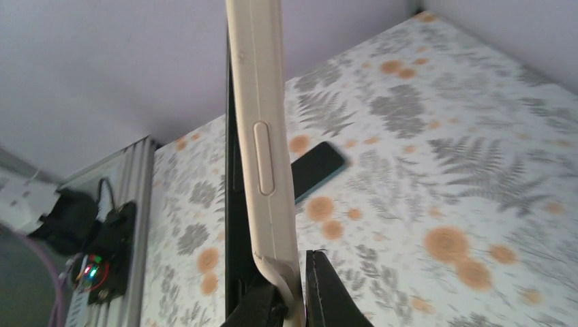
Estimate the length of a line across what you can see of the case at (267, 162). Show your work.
Actual span ≈ 1.2 cm
Endpoints: (242, 165), (289, 161)
Span in pixels = √((289 − 242)² + (165 − 161)²) = 47 px
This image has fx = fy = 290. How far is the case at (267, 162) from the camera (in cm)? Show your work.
Depth = focal length × actual span / span in pixels = 290 × 1.2 / 47 = 7.4 cm
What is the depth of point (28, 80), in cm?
59.4
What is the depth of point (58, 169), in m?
0.760
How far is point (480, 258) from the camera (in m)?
0.325
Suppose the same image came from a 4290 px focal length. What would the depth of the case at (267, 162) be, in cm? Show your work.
Depth = focal length × actual span / span in pixels = 4290 × 1.2 / 47 = 109.5 cm
